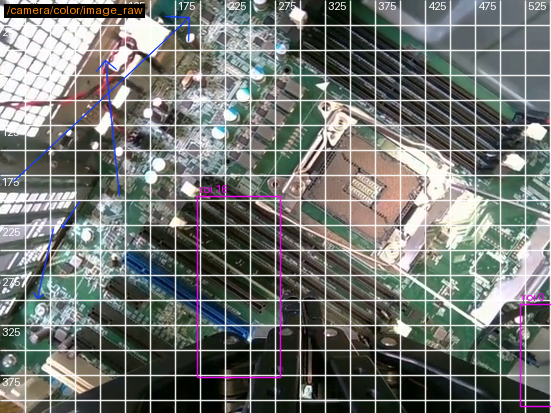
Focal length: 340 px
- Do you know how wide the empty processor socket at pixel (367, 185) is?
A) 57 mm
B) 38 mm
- A) 57 mm
